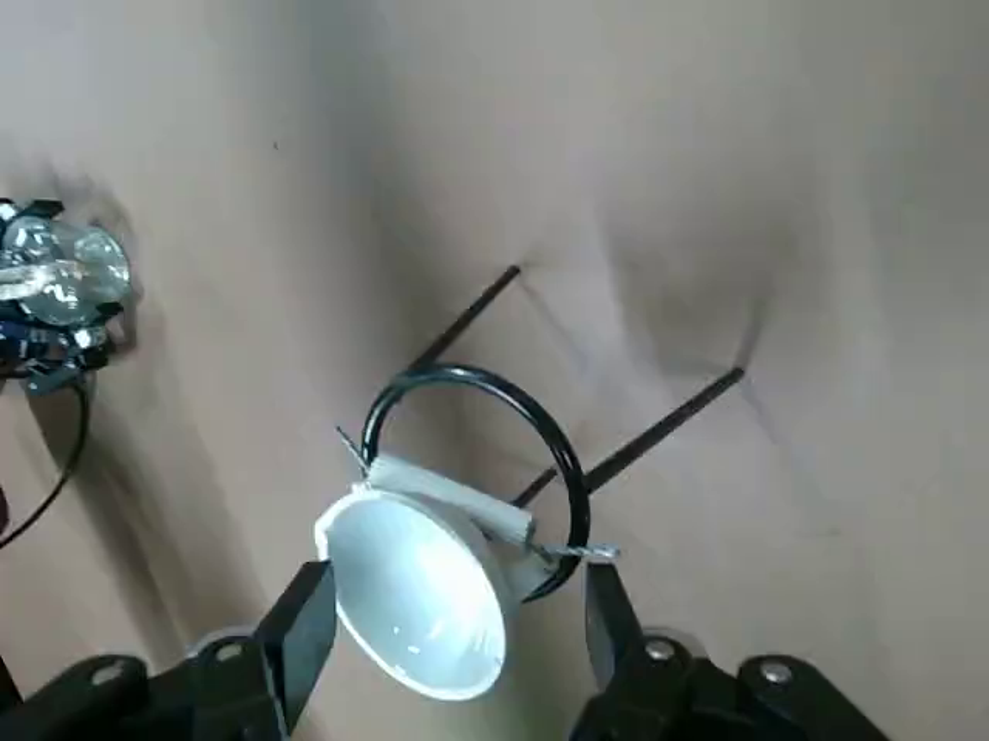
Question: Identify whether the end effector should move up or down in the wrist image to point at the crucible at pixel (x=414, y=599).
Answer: Move down in the image.

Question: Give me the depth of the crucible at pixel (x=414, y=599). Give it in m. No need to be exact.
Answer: Roughly 0.18 metres.

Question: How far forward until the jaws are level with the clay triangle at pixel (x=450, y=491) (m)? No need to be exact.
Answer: About 0.03 metres, forward only.

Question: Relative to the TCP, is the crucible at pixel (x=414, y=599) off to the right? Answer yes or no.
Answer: No

